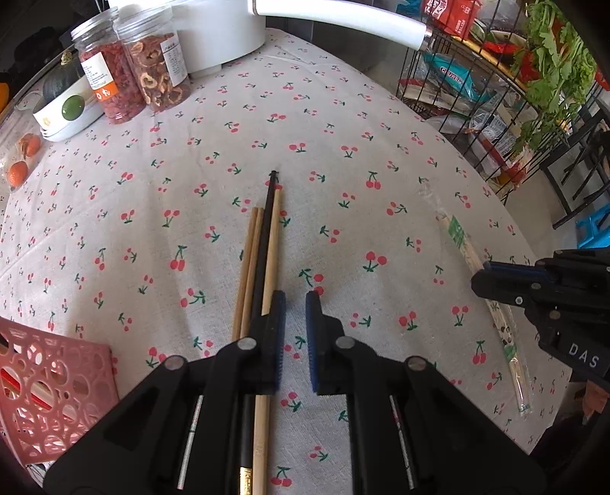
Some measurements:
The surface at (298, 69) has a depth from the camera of two hundred forty-two millimetres.
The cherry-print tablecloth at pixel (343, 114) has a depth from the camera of two hundred four millimetres.
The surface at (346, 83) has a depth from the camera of two hundred thirty-three millimetres.
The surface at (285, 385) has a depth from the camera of one hundred ten millimetres.
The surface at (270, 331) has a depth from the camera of eighty-five millimetres.
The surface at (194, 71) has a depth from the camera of two hundred seventeen millimetres.
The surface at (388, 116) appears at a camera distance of two hundred seven millimetres.
